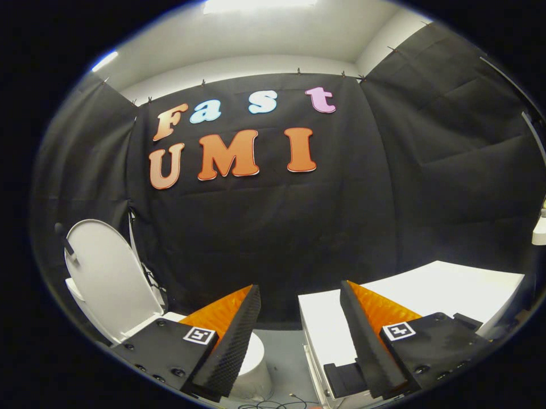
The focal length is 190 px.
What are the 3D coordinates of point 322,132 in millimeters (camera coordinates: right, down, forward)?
(320, -571, 1160)

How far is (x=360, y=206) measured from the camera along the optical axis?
3.552ft

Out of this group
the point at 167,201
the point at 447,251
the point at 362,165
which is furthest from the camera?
the point at 167,201

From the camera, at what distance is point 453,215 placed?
62.4cm

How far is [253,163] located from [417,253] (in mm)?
1221

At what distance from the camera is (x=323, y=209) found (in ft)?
3.667

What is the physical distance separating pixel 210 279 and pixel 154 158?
1.156m

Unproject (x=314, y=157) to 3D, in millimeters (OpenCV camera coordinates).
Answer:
(261, -353, 1143)

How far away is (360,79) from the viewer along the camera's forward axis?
48.30 inches

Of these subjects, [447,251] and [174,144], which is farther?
[174,144]

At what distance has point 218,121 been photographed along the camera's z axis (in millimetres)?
1232

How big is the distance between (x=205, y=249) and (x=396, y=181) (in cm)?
137.0

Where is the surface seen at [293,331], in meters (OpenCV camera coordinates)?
(0.114, 1.109, 1.102)

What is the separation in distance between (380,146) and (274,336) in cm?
175.2

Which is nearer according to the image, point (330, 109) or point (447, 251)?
point (447, 251)

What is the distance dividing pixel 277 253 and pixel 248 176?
0.584 metres

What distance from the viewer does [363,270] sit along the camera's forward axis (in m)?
1.067

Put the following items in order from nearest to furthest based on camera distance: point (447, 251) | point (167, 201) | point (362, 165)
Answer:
1. point (447, 251)
2. point (362, 165)
3. point (167, 201)

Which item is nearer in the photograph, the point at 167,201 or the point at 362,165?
the point at 362,165

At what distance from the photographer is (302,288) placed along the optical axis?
3.697ft

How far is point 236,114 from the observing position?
1.229m

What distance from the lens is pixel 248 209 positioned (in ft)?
3.804

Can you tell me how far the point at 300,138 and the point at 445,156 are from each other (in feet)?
3.004
